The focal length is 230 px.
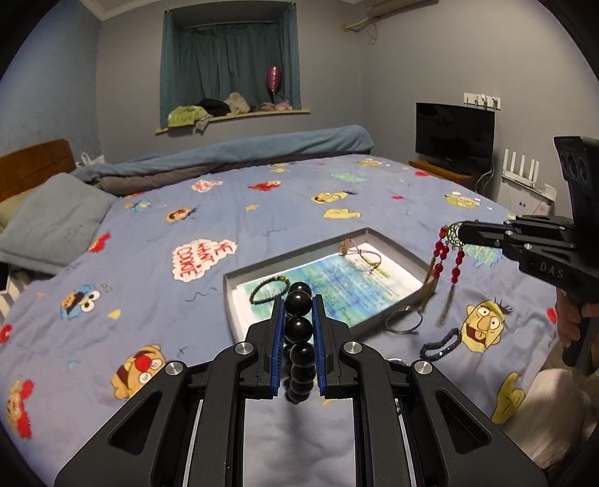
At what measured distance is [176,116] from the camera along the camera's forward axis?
171.3 cm

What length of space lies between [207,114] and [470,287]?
235.6 cm

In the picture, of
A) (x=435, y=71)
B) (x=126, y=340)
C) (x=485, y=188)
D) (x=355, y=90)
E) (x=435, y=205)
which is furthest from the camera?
(x=355, y=90)

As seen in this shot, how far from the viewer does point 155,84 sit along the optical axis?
1.46m

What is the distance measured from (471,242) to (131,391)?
408 mm

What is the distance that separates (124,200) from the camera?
0.84m

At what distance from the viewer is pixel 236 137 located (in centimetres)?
208.3

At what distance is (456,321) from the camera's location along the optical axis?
266mm

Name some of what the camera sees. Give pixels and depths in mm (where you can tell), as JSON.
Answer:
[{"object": "thin metal bangle", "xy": [404, 320]}, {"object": "dark green bead bracelet", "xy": [268, 290]}, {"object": "rolled blanket", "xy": [240, 150], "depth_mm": 1146}, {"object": "grey shallow box", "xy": [300, 253], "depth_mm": 409}, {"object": "pink cord bracelet", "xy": [365, 259]}, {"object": "red bead tassel ornament", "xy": [456, 272]}]

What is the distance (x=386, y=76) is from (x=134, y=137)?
259.5cm

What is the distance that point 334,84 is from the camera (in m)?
2.11

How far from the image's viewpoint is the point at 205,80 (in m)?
2.04

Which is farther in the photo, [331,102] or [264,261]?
[331,102]

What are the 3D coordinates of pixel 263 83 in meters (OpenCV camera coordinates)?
(-0.446, -2.049, 2.325)

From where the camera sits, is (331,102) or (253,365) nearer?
(253,365)

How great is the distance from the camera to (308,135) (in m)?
1.25

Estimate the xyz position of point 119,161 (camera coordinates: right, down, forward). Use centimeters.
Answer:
(-180.2, -86.4, 166.7)
